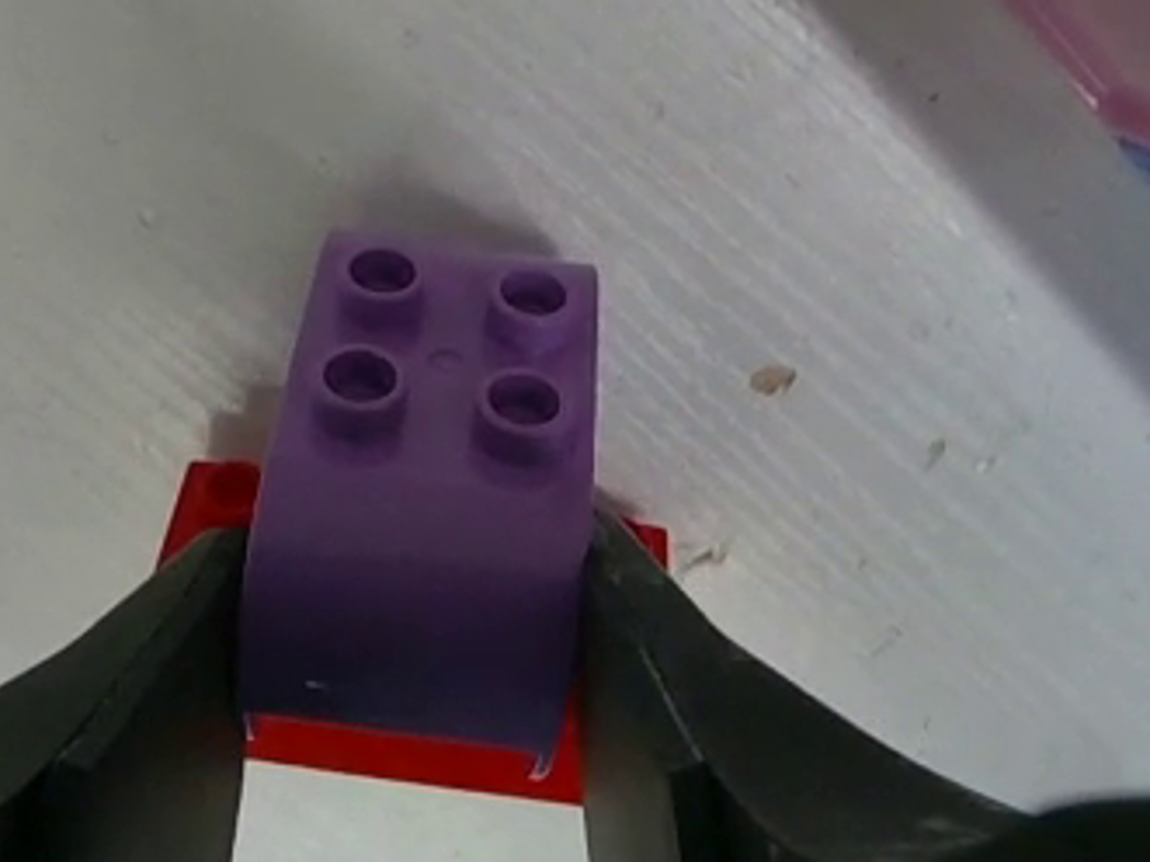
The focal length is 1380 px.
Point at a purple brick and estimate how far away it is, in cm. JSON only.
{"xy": [429, 474], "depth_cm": 13.1}
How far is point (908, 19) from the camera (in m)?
0.165
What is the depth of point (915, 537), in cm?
18.7
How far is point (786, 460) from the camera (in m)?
0.185
